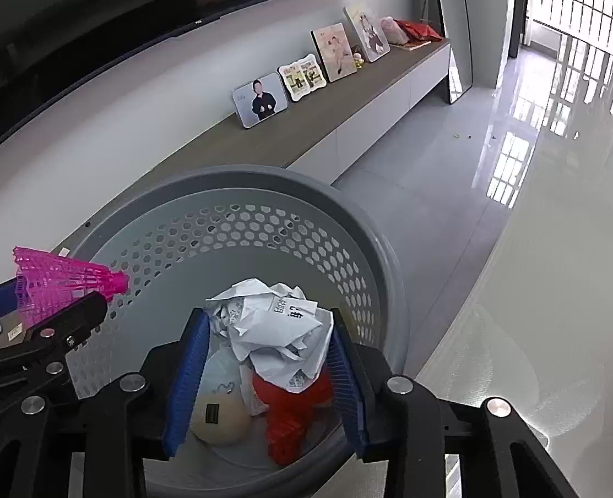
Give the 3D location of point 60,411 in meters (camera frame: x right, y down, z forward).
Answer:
(-0.058, 0.040, 0.059)

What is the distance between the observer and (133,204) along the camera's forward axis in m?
0.264

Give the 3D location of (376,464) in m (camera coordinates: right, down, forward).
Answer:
(0.032, 0.090, 0.119)

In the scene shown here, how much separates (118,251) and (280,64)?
975 millimetres

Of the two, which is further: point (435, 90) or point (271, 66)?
point (435, 90)

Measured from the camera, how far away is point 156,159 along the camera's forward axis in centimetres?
83.8

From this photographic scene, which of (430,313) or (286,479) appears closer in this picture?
(286,479)

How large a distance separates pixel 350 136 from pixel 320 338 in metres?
0.973

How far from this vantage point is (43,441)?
1.74 inches

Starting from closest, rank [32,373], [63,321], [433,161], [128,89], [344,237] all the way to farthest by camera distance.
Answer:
[32,373] < [63,321] < [344,237] < [128,89] < [433,161]

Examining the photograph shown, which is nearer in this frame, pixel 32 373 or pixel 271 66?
pixel 32 373

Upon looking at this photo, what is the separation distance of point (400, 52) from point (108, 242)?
4.588 ft

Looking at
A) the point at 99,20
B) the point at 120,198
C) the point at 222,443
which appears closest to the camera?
the point at 222,443

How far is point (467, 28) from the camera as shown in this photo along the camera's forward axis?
62.45 inches

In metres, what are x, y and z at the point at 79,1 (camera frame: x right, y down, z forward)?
(-0.415, -0.478, 0.404)

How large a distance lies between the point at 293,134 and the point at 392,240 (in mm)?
502

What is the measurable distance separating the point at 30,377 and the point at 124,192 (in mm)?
833

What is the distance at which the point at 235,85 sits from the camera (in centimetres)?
92.5

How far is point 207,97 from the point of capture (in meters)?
0.868

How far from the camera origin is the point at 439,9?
1.295 m

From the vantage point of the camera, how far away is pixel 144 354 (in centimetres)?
31.7

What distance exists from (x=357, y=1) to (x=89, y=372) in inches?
59.59

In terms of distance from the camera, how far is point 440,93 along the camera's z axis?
5.527 feet
